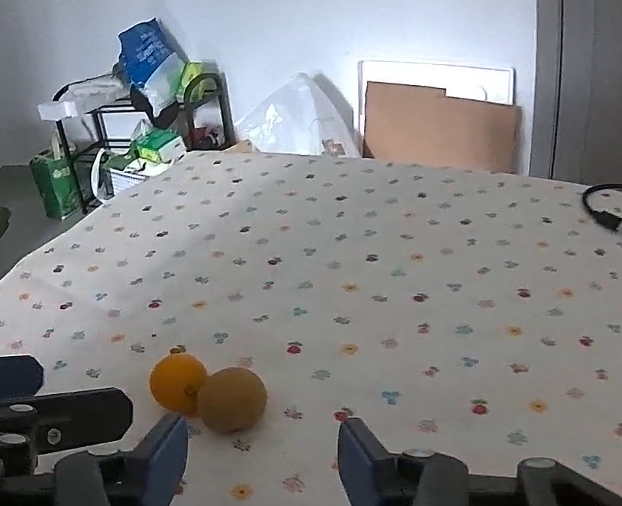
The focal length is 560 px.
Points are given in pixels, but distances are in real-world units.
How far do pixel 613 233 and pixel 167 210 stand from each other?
0.31m

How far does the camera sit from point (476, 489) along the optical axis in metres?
0.09

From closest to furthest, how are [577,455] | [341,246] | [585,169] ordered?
1. [577,455]
2. [341,246]
3. [585,169]

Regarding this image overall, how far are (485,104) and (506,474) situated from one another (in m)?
1.43

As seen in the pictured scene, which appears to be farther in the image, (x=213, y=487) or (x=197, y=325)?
(x=197, y=325)

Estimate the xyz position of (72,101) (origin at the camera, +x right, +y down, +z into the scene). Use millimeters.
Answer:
(-819, -545, 1774)

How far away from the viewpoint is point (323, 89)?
1.71 m

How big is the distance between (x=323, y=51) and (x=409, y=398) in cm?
157.2

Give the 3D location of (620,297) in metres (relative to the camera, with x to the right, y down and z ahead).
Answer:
(0.169, 0.021, 0.270)

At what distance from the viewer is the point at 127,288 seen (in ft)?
1.03

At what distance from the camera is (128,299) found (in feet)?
0.99

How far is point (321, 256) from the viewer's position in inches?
12.79

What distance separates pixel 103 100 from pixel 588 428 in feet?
6.29

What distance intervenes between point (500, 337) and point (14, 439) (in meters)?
0.21

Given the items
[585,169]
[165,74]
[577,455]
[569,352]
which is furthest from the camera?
[165,74]

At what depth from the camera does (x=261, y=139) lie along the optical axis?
1.60 meters

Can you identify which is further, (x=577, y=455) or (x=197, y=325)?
(x=197, y=325)

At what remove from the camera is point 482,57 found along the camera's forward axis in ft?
4.83

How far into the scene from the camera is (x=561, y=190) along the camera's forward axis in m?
0.38

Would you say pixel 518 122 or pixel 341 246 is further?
pixel 518 122

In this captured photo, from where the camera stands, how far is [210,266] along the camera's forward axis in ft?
1.07

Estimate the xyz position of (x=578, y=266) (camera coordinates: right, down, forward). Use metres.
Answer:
(0.156, 0.005, 0.298)

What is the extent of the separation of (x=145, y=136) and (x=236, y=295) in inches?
58.34
